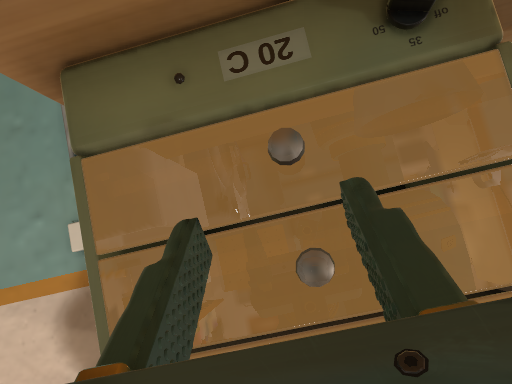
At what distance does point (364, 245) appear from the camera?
0.106m

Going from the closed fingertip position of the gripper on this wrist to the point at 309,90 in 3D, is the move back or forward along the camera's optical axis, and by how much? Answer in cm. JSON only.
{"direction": "forward", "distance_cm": 9.2}

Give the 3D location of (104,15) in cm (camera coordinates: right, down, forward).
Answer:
(-9.4, -10.9, 23.0)

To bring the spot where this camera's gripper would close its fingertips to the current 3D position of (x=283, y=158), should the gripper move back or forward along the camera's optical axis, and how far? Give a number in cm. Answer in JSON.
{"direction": "forward", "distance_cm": 5.4}

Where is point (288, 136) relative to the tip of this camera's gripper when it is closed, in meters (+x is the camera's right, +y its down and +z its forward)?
(0.011, -0.042, 0.053)

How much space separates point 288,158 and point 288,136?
0.012 m

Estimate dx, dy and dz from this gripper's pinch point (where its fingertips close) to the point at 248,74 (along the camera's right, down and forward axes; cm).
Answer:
(-1.2, -9.0, 9.6)

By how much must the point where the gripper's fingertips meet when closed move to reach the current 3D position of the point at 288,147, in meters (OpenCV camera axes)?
(0.011, -0.036, 0.052)

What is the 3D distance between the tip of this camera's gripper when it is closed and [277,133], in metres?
0.071

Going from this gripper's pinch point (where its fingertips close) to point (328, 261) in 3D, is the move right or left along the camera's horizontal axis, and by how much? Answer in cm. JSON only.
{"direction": "right", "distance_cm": 3.2}

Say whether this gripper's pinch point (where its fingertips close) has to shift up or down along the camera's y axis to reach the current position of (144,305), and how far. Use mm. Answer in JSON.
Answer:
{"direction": "down", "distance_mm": 21}

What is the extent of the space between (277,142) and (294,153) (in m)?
0.011

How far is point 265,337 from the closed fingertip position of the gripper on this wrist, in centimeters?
17.5

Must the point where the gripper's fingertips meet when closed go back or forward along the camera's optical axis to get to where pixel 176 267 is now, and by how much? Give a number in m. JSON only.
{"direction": "back", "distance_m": 0.031}

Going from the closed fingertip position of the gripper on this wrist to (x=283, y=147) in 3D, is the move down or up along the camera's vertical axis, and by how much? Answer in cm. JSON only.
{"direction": "up", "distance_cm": 3.6}

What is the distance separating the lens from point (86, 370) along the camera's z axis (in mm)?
85

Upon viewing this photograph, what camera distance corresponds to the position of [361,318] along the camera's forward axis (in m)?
0.286

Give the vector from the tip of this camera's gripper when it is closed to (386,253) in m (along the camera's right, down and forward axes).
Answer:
(0.027, 0.005, -0.055)

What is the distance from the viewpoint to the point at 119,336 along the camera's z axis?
9.7 cm
